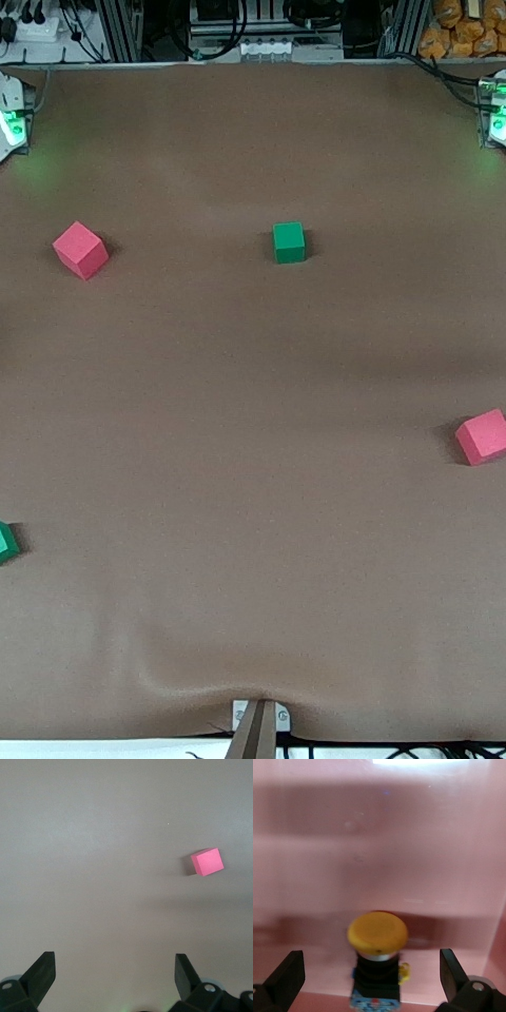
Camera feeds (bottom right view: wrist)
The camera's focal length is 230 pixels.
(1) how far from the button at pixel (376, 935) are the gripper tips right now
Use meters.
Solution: around 0.020 meters
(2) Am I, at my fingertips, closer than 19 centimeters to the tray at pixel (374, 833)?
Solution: yep
